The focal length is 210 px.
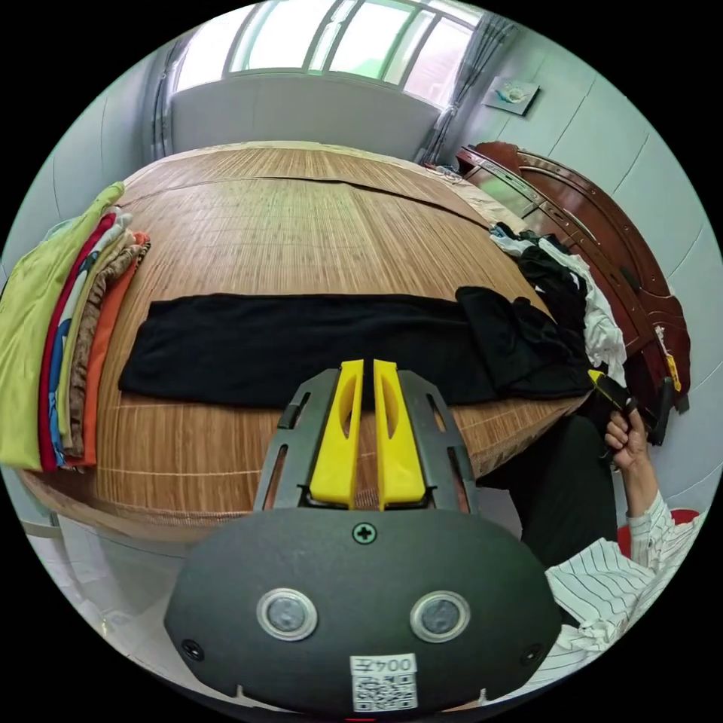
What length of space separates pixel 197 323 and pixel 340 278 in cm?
24.4

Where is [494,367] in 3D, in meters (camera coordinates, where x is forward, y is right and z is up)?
(0.330, 0.221, -0.001)

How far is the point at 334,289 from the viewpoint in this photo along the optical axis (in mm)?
339

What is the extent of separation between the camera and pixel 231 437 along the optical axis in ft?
0.650

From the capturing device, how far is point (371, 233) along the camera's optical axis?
1.523ft

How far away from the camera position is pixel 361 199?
56.8cm

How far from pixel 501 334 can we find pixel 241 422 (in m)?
0.459

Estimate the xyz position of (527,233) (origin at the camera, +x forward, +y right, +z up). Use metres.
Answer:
(0.879, 0.943, 0.782)

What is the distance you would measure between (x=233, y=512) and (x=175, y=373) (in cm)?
18.1

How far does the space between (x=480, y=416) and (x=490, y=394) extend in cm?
4.5

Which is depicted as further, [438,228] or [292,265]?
[438,228]

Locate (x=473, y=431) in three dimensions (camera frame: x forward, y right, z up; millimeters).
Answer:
(284, 158, -95)

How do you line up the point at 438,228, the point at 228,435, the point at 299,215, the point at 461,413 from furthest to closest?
the point at 438,228 → the point at 299,215 → the point at 461,413 → the point at 228,435

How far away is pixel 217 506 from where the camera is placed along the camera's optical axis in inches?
6.26

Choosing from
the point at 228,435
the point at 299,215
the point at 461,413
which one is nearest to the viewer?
the point at 228,435

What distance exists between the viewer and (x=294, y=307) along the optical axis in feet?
0.976

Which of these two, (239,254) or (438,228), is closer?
(239,254)

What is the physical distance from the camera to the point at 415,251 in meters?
0.478

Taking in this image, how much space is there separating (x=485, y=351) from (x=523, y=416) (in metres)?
0.148

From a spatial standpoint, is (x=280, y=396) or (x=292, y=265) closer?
(x=280, y=396)

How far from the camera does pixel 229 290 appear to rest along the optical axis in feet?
0.931

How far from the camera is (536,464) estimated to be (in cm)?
43.2

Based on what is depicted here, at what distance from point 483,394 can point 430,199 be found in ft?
3.119
